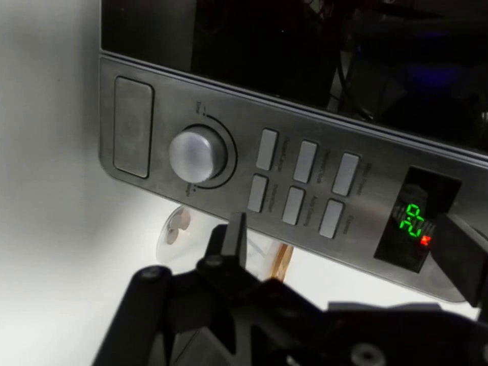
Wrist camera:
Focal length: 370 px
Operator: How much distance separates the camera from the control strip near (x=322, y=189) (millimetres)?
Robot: 203 mm
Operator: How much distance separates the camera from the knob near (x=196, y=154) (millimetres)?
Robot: 211 mm
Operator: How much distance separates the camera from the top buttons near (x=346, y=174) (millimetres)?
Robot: 194 mm
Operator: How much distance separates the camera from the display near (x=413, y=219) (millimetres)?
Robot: 192 mm
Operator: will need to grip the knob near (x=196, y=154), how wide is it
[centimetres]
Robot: 3.6 cm
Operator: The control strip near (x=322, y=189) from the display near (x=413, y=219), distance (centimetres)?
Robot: 4.9 cm
